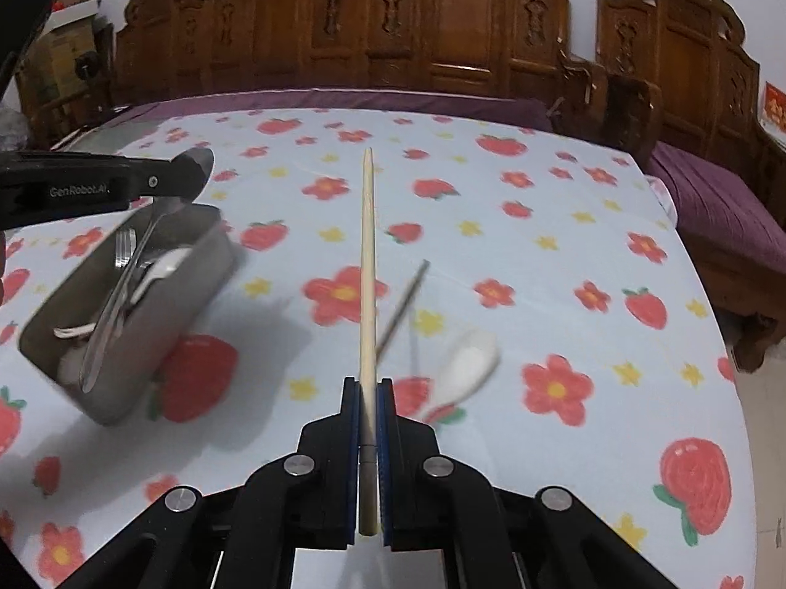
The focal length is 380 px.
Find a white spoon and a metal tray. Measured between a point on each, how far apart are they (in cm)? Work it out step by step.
White spoon: at (473, 356), depth ~ 25.3 cm
Metal tray: at (172, 303), depth ~ 26.5 cm
Offset in the image plane ~ 22.6 cm
Depth offset = 26.5 - 25.3 = 1.2 cm
Straight-line distance = sqrt(offset in the image plane**2 + depth offset**2) = sqrt(22.6**2 + 1.2**2) = 22.6 cm
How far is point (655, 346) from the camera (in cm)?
25.1
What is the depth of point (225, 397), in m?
0.24
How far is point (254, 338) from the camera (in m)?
0.28
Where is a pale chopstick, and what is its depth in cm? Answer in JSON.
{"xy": [367, 284], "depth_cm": 15.3}
